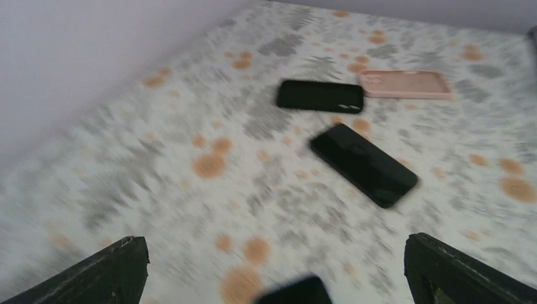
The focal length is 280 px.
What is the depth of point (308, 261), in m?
0.29
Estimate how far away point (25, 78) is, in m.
0.38
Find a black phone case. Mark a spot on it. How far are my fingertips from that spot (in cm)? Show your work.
Where the fingertips would meet: pixel (274, 250), depth ≈ 9.5 cm
Black phone case: pixel (351, 107), depth ≈ 45.9 cm
Ahead = object depth − fingertip depth = 45.9 − 9.5 = 36.4 cm
Right of the fingertips ≈ 13.6 cm
Down from the fingertips ≈ -10.8 cm
Straight-line distance = √(ahead² + right² + down²) = √(36.4² + 13.6² + (-10.8)²) = 40.3 cm
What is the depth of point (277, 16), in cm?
77.0
